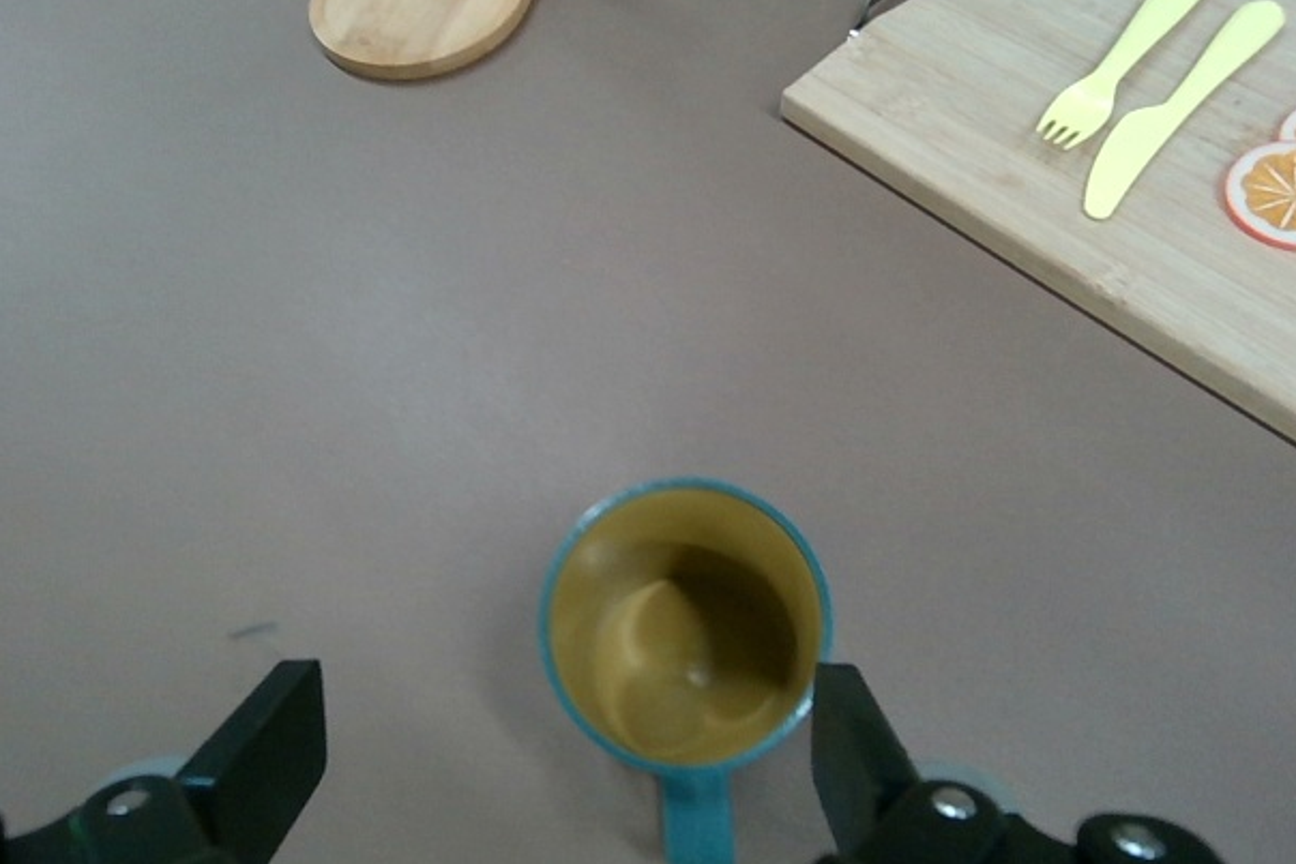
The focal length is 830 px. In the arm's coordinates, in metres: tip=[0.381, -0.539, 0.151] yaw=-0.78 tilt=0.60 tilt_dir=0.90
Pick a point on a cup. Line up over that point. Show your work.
Cup: at (683, 624)
Spot straight below the gripper: (605, 751)
Gap right in the picture: about 0.022 m
Gap up in the picture: about 0.053 m
Picture right, in the arm's axes = (cos(yaw), sin(yaw)) = (cos(-0.78), sin(-0.78)) = (0.711, -0.703)
Picture up, in the arm's axes = (-sin(yaw), cos(yaw)) = (0.703, 0.711)
Move = gap right * picture right + gap up * picture up = 0.022 * (0.711, -0.703) + 0.053 * (0.703, 0.711) = (0.053, 0.022) m
Goal = tip + move = (0.381, -0.539) + (0.053, 0.022) = (0.434, -0.517) m
Length of the move = sqrt(0.053^2 + 0.022^2) = 0.057 m
Lined up already (within 0.02 m)? 0.057 >= 0.02, so no
